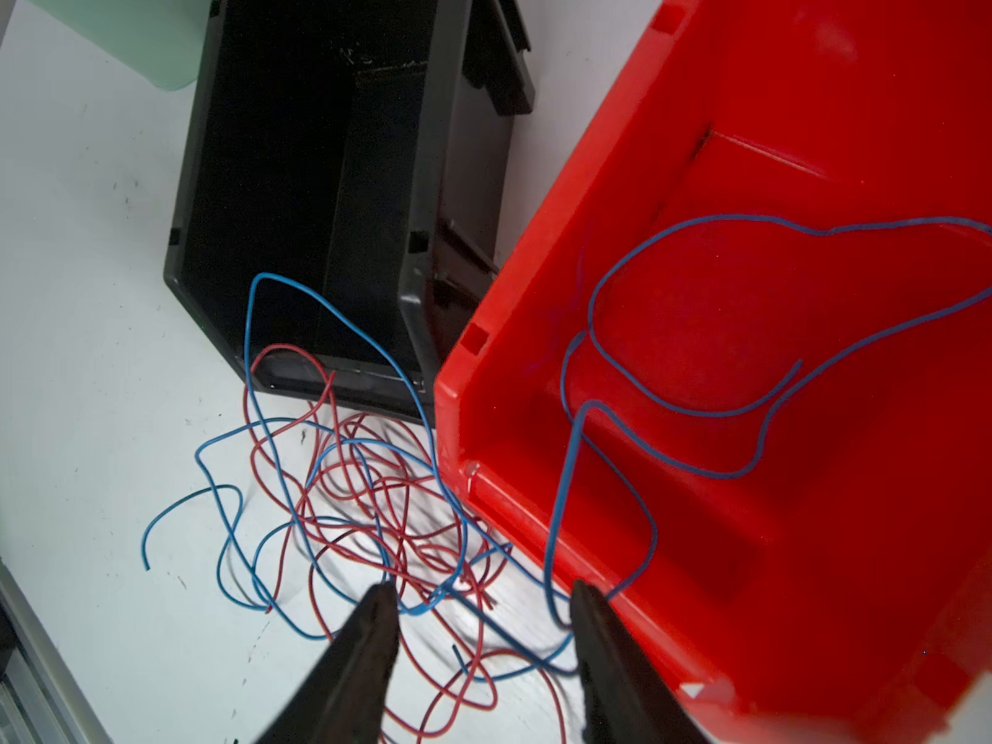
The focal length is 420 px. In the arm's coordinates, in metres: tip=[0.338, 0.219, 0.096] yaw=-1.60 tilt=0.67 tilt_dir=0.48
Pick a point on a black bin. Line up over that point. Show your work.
Black bin: at (356, 101)
Going straight down, the gripper lands at: (532, 543)
Gap right in the image ≈ -0.106 m
Gap up in the image ≈ 0.203 m
Image right, in the arm's axes = (cos(yaw), sin(yaw)) = (cos(-1.60), sin(-1.60)) = (-0.029, -1.000)
Image up, in the arm's axes = (-sin(yaw), cos(yaw)) = (1.000, -0.029)
Move = gap right * image right + gap up * image up = -0.106 * (-0.029, -1.000) + 0.203 * (1.000, -0.029) = (0.206, 0.100) m
Goal = tip + move = (0.338, 0.219) + (0.206, 0.100) = (0.544, 0.319) m
Distance to move = sqrt(0.206^2 + 0.100^2) = 0.229 m
Lined up to begin with (within 0.02 m)? 0.229 >= 0.02, so no
